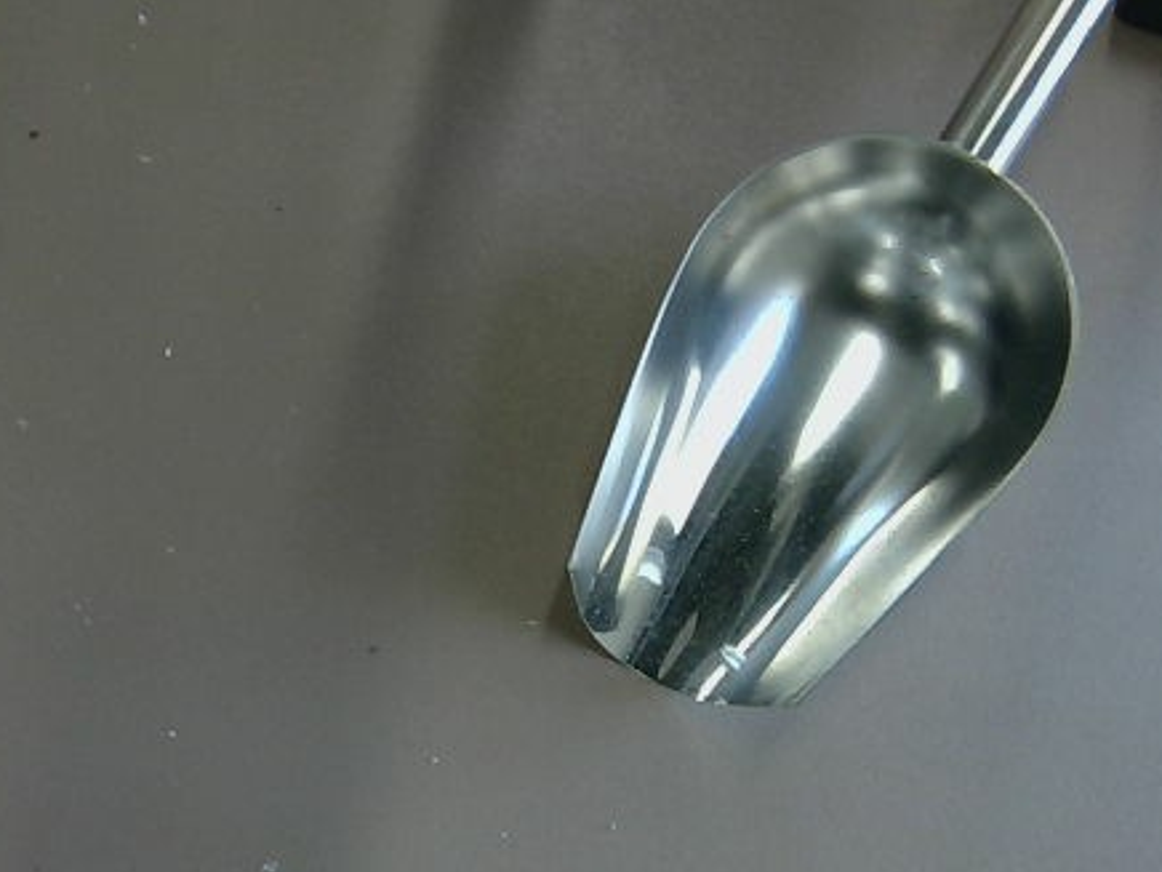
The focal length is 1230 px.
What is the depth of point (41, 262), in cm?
32.9
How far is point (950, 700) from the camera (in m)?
0.325
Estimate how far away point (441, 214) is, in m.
0.333
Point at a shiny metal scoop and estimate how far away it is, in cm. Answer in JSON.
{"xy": [854, 366], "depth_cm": 30.7}
